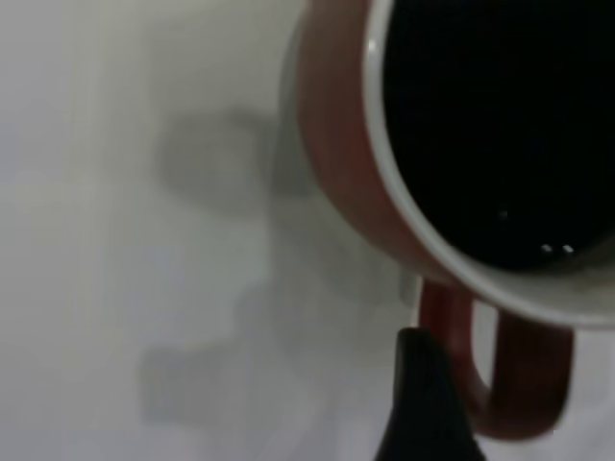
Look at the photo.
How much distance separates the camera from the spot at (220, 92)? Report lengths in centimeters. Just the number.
18
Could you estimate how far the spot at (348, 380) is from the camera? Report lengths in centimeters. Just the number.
20
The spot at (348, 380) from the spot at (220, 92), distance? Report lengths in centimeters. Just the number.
10
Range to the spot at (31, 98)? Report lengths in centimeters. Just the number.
18
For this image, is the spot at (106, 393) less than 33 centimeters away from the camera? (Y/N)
Y
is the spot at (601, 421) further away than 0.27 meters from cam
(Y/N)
N
